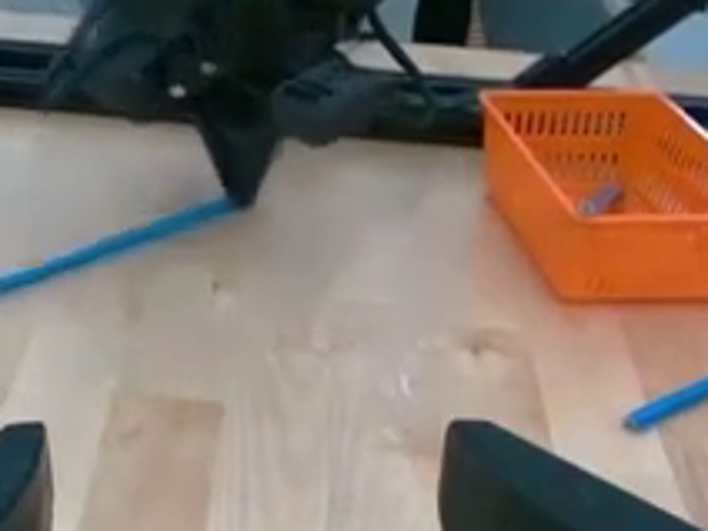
distance from camera to point (61, 352)?
Answer: ~486 mm
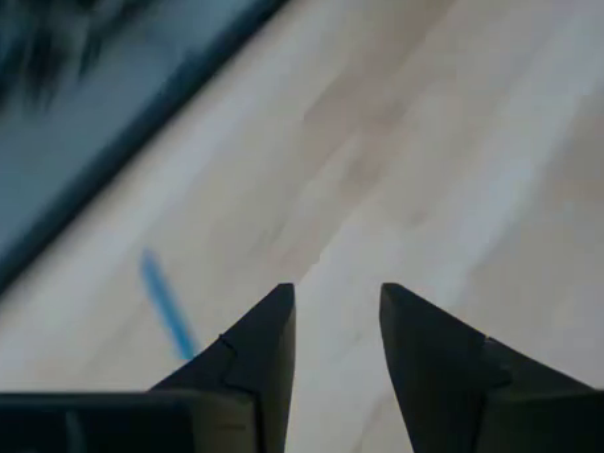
distance from camera to point (483, 94)?
Answer: ~347 mm
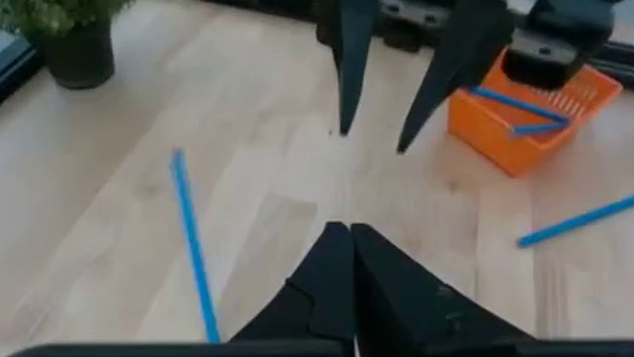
distance from camera to point (621, 189)?
Answer: ~460 mm
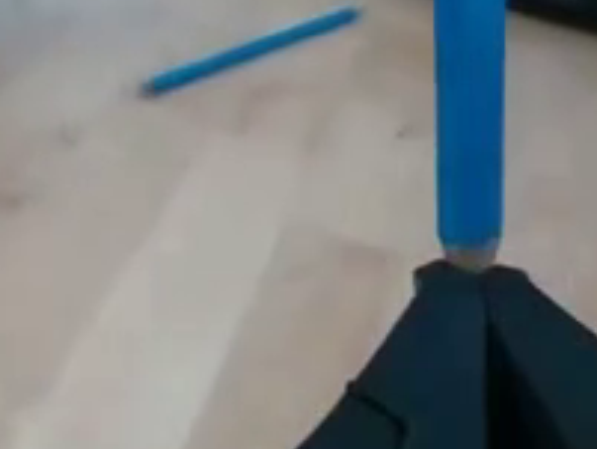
distance from camera to point (194, 325)?
Answer: ~338 mm
